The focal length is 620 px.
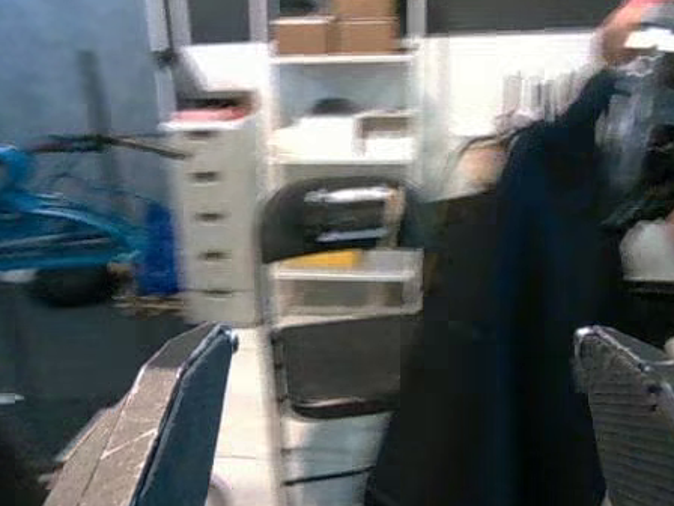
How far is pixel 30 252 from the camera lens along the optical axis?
88.0 centimetres

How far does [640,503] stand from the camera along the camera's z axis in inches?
3.21

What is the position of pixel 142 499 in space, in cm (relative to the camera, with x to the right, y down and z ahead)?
(-2.2, 2.8, 6.7)

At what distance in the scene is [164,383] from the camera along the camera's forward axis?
8.2 centimetres

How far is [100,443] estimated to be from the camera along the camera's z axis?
0.074 m

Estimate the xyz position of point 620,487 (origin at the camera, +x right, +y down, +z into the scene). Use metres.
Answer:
(0.042, 0.035, 0.087)

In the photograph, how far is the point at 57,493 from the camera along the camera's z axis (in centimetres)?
6.9

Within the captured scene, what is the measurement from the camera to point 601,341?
0.324ft

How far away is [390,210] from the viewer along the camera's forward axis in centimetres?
131.8

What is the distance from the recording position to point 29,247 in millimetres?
879

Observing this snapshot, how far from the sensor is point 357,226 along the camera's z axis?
129.8 centimetres

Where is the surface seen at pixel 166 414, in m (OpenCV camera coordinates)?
(-0.022, 0.021, 0.077)
